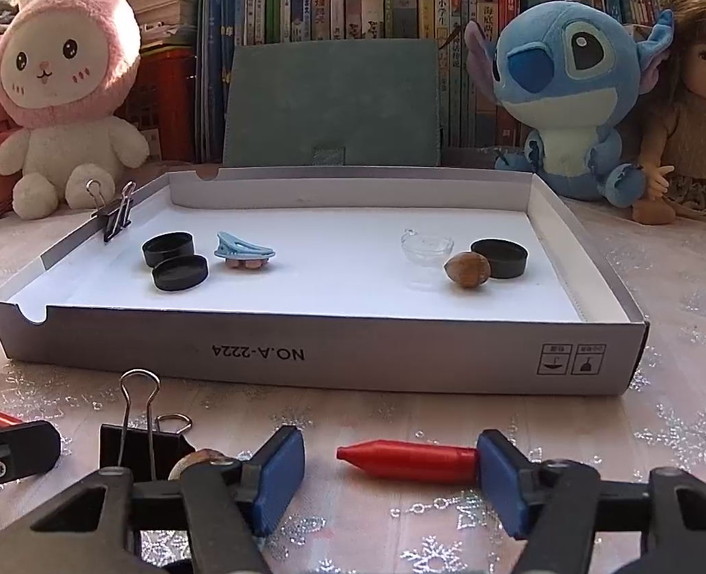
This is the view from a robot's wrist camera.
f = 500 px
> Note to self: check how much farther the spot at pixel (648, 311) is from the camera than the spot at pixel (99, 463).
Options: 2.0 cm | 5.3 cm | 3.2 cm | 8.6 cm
8.6 cm
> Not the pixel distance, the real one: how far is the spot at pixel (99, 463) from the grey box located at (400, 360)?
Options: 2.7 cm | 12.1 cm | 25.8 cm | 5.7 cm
12.1 cm
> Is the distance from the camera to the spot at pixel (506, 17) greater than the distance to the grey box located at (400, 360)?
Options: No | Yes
Yes
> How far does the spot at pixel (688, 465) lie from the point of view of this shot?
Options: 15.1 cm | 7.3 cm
15.1 cm
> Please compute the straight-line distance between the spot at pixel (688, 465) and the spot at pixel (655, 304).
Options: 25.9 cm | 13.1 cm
13.1 cm
